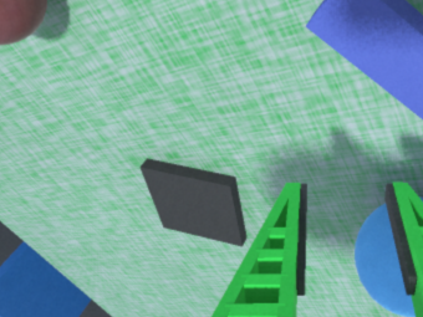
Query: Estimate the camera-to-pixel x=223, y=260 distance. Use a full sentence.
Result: Pixel x=223, y=260 is at a depth of 33.6 cm.
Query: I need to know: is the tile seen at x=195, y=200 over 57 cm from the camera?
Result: No
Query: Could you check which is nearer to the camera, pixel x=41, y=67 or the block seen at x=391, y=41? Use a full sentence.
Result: In the depth comparison of pixel x=41, y=67 and the block seen at x=391, y=41, the closer one is the block seen at x=391, y=41.
